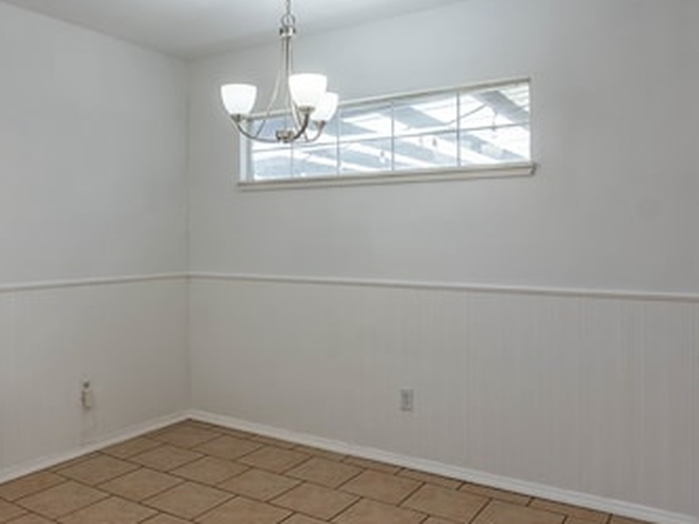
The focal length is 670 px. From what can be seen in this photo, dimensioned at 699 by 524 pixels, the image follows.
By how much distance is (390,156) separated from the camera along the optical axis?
12.7 feet

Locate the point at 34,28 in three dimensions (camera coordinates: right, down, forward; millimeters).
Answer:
(-1738, -1290, 3480)

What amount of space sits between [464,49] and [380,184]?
0.86 metres

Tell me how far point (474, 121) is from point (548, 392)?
145 centimetres

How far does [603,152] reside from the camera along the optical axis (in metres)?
3.25

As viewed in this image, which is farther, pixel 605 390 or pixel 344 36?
pixel 344 36

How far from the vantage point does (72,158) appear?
3.74 metres

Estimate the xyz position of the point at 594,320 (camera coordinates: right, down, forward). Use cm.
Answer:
(115, 27, 329)

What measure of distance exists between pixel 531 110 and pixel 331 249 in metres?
1.38

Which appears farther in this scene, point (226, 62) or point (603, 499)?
point (226, 62)

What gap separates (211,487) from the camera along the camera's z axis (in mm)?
3400

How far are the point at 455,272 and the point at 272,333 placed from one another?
129 cm

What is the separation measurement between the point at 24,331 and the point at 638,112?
10.8 feet

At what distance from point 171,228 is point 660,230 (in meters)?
2.94

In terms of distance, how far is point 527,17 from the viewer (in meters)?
3.39

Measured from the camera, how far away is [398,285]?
3788 mm

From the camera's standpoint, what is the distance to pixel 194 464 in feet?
12.2

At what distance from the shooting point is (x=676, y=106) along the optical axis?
3.08 m

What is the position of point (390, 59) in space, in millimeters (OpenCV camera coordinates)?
(225, -1158, 3787)

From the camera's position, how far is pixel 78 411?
383 centimetres

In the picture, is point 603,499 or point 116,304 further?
point 116,304
